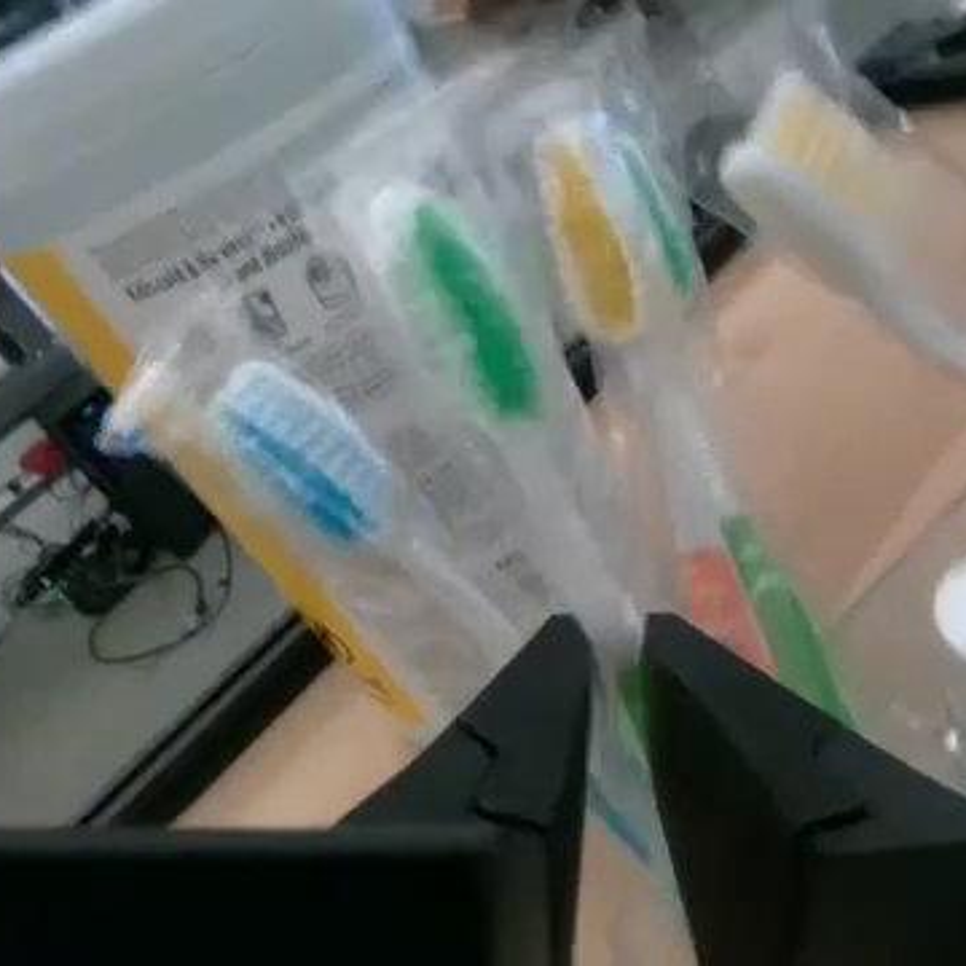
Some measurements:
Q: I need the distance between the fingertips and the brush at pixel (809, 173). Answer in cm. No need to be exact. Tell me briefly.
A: 6 cm, roughly.
